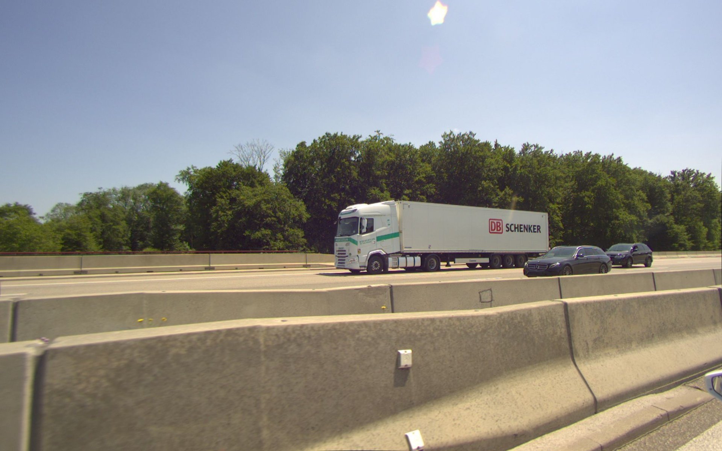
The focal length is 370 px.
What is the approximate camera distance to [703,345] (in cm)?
439

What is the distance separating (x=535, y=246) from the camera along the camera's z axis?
2727 centimetres

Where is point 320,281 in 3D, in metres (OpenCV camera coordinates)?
(-1.87, 2.20, 15.89)

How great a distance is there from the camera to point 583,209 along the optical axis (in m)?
77.1

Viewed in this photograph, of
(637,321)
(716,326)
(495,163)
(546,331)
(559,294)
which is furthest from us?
(495,163)

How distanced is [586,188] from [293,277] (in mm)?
79953

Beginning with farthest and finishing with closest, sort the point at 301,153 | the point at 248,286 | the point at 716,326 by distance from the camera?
the point at 301,153, the point at 248,286, the point at 716,326

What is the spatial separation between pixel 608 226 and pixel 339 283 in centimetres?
8090

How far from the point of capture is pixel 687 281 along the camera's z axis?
9.27 metres

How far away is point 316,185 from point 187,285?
45.2m

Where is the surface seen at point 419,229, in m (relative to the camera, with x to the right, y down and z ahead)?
(3.28, 0.08, 21.78)

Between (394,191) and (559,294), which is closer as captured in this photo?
(559,294)

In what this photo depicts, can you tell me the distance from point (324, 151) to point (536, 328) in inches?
2451

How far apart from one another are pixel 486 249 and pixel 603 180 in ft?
219

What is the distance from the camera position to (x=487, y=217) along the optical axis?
2479 centimetres

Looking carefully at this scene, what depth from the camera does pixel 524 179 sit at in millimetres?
71148

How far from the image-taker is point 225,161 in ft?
187

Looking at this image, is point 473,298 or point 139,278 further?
point 139,278

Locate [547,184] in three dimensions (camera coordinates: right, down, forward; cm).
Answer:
(3605, -824, 7277)

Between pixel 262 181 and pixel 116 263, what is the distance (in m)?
38.1

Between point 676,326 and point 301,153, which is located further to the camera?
point 301,153

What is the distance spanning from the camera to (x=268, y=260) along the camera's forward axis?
76.9 feet

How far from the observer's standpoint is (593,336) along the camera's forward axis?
3386mm
